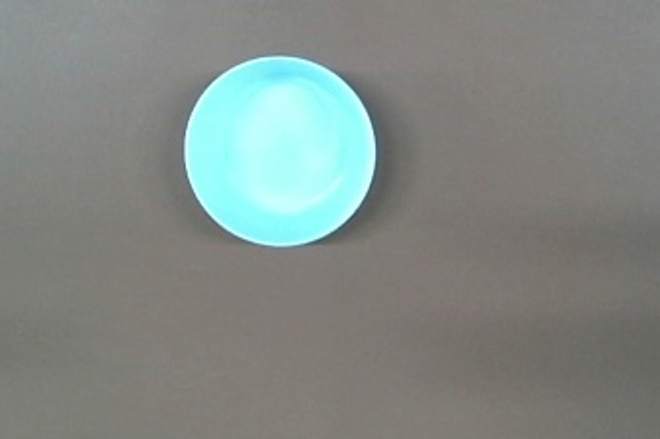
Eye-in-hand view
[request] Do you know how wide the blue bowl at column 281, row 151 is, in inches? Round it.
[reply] 5
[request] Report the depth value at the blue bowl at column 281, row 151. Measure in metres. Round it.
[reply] 0.51
